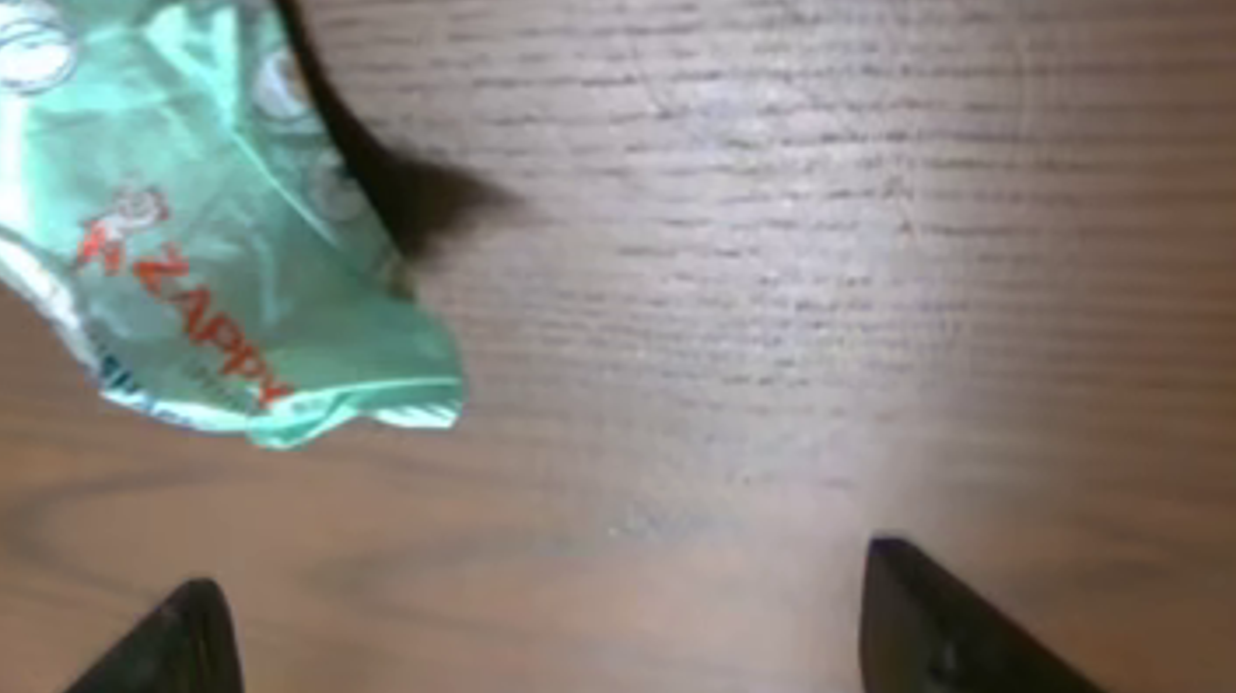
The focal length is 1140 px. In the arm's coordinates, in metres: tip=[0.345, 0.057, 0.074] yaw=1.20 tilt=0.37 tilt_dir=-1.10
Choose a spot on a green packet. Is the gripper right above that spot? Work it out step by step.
Green packet: at (54, 22)
Where the gripper would land: (674, 92)
Offset right in the image ≈ -0.071 m
Offset up in the image ≈ 0.020 m
Image right, in the arm's axes = (cos(yaw), sin(yaw)) = (cos(1.20), sin(1.20)) = (0.362, 0.932)
Image up, in the arm's axes = (-sin(yaw), cos(yaw)) = (-0.932, 0.362)
Move = offset right × image right + offset up × image up = -0.071 × (0.362, 0.932) + 0.020 × (-0.932, 0.362) = (-0.044, -0.059) m
Goal = tip + move = (0.345, 0.057) + (-0.044, -0.059) = (0.301, -0.002) m
Distance to move = √((-0.044)² + (-0.059)²) = 0.074 m
Lined up (within 0.02 m)? 0.074 ≥ 0.02, so no
